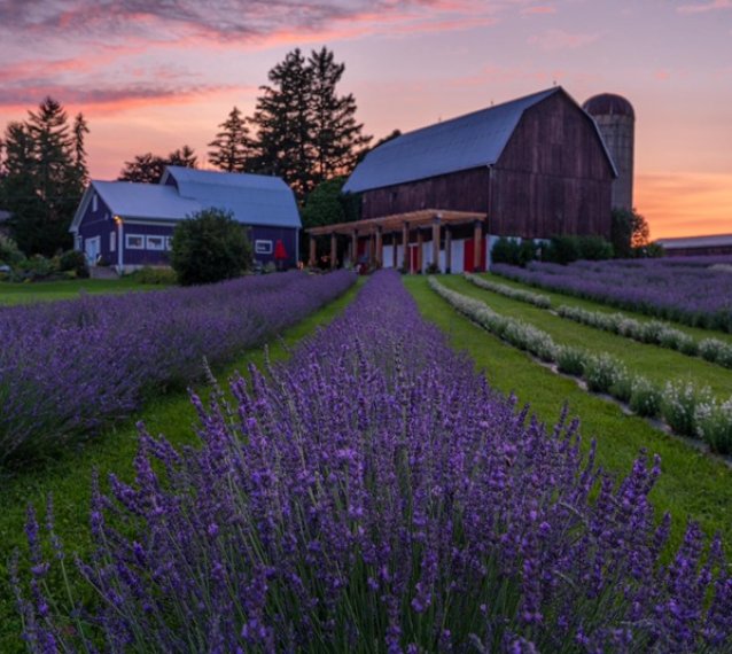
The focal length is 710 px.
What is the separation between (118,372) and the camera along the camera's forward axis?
227 inches

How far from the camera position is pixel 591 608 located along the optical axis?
211 centimetres

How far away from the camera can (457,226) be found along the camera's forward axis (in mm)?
37531

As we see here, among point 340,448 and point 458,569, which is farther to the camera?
point 340,448

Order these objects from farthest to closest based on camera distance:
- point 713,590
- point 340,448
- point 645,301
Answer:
1. point 645,301
2. point 713,590
3. point 340,448

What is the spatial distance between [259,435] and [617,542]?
1.21m

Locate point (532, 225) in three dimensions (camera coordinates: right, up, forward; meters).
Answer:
(8.53, 5.19, 36.25)

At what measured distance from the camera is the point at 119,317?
9.02 metres

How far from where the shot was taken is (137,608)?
96.7 inches

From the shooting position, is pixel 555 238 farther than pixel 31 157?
No

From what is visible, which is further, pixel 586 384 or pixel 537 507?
pixel 586 384

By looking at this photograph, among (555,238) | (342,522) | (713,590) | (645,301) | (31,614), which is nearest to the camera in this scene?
(31,614)

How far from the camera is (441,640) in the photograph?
165 centimetres

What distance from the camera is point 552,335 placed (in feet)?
41.4

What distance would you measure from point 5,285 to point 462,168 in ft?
74.1

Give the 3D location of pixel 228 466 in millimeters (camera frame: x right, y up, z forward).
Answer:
(-457, -465, 2365)

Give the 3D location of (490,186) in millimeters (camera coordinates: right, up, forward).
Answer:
(6175, 6972, 35188)

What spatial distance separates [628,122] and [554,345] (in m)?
46.3

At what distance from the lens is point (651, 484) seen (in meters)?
2.07

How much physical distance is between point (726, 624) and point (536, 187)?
3636cm

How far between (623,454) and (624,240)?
127 feet

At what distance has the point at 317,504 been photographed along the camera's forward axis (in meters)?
2.03

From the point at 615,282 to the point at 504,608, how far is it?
21.0m
